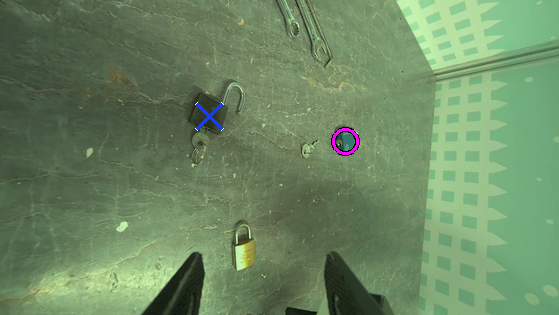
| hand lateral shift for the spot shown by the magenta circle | Right 138 mm |
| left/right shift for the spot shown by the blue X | Left 49 mm |
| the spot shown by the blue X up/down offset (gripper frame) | Up 20 mm |
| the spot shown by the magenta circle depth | 340 mm |
